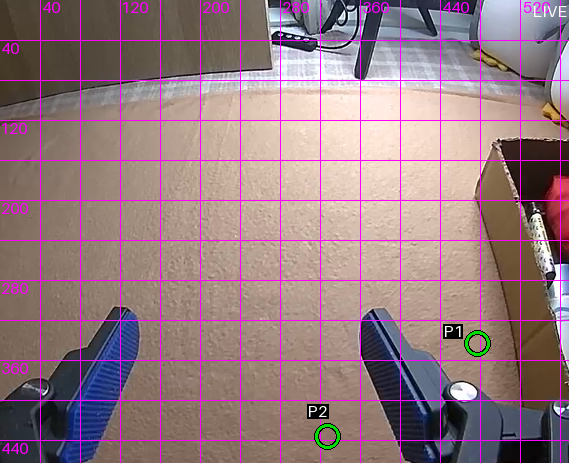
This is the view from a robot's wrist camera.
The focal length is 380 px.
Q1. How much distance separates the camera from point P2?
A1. 22.4 cm

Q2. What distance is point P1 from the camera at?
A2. 25.0 cm

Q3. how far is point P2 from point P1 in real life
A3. 12.7 cm

